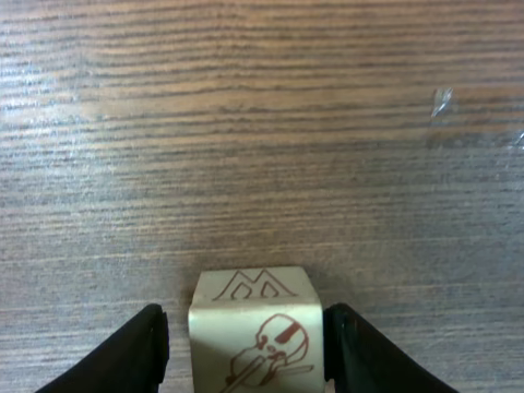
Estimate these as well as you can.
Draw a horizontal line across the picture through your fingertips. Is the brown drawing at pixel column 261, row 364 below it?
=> yes
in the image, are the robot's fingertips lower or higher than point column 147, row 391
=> higher
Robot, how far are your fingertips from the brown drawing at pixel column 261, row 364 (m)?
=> 0.015 m
